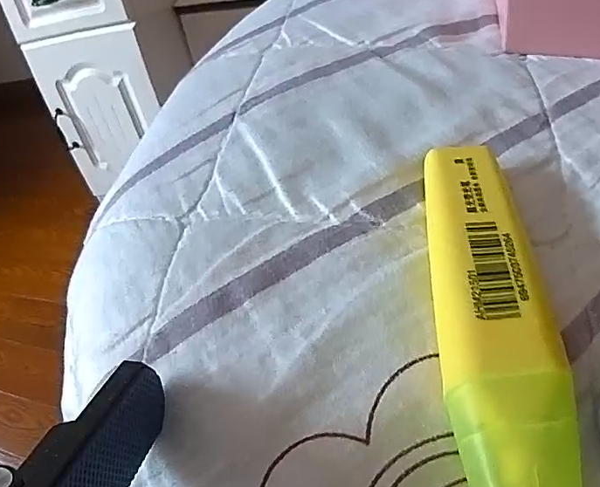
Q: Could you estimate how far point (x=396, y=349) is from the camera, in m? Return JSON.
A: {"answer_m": 0.114}
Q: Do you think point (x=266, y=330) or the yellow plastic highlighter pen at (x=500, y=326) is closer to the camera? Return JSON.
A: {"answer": "yellow plastic highlighter pen at (x=500, y=326)"}
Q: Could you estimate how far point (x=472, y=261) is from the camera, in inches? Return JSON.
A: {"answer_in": 4.5}
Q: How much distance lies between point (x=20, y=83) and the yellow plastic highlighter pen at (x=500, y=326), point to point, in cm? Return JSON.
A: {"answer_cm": 205.5}
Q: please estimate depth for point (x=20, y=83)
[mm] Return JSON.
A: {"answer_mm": 1741}
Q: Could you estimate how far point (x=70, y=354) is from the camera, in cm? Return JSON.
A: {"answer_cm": 14.2}
